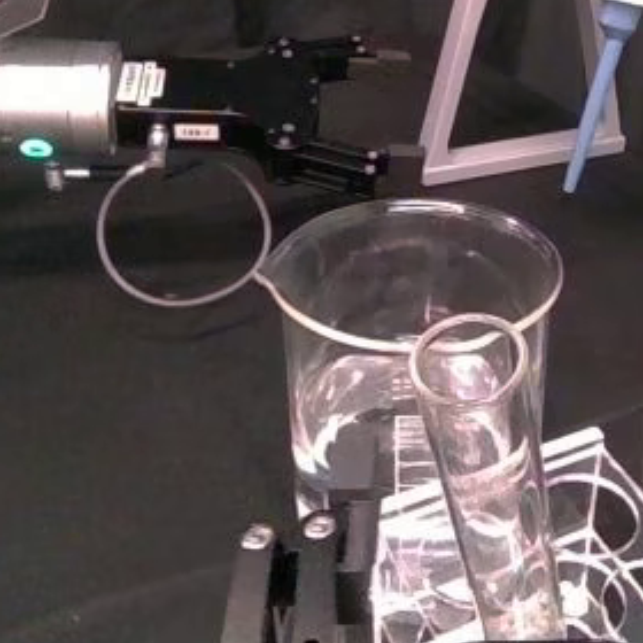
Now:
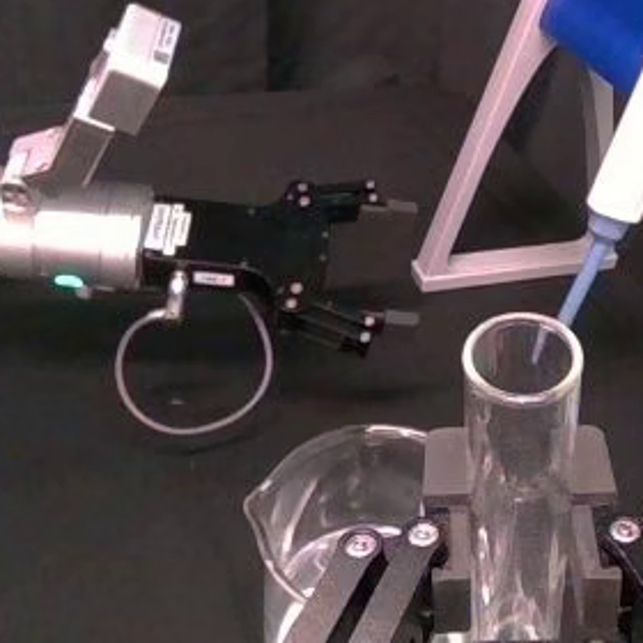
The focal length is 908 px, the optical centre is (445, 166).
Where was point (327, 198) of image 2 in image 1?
[312, 53]
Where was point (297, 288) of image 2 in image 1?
[289, 127]
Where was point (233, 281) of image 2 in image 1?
[218, 133]
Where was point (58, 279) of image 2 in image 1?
[24, 146]
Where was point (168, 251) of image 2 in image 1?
[143, 102]
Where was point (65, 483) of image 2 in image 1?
[54, 377]
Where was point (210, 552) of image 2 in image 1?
[224, 421]
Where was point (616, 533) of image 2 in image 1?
on the gripper
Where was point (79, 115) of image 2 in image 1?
out of view
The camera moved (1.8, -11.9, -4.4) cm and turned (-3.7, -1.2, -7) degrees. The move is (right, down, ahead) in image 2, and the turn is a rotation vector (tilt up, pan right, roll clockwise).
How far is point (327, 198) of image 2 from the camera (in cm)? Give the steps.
Match in image 1: (312, 53)
Lens distortion: small
Corrected for the turn = (312, 53) rotated by (3.7, 1.2, 7) degrees = (348, -21)
Parallax in y = -21 - 198 = -219 px
Pixels from centre = -21 - 166 = -187 px
Depth = (focal length * move down - pixels from centre * move ahead) / parallax = (908 * (-11.9) - (-187) * (-4.4)) / (-219) = (-10805.2 - 822.8) / (-219) = -11628 / (-219) = 53.1 cm
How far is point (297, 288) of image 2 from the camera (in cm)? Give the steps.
Match in image 1: (289, 127)
Lens distortion: small
Corrected for the turn = (289, 127) rotated by (3.7, 1.2, 7) degrees = (317, 51)
Parallax in y = 51 - 288 = -237 px
Pixels from centre = 51 - 166 = -115 px
Depth = (focal length * move down - pixels from centre * move ahead) / parallax = (908 * (-11.9) - (-115) * (-4.4)) / (-237) = (-10805.2 - 506) / (-237) = -11311.2 / (-237) = 47.7 cm
